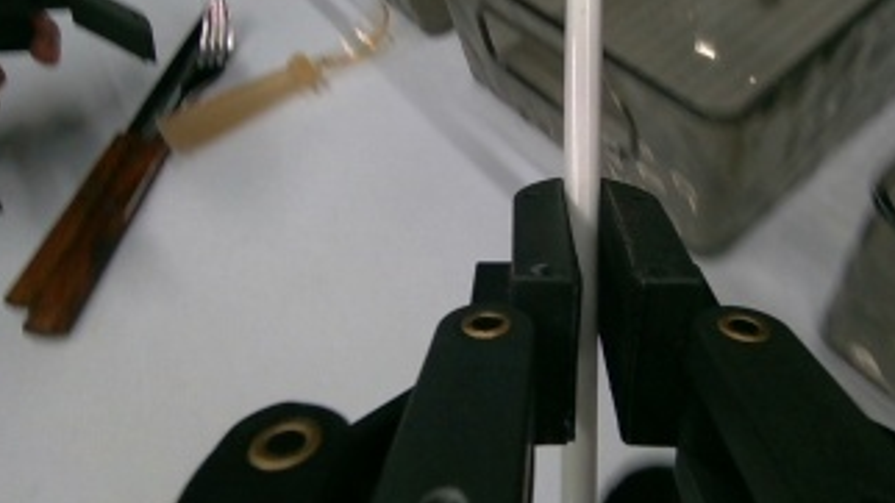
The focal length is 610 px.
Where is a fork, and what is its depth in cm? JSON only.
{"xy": [54, 284], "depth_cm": 25.4}
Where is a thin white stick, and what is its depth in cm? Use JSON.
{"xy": [579, 95], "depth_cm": 8.9}
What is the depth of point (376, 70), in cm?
31.3
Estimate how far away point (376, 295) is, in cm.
23.3
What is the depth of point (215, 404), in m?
0.22
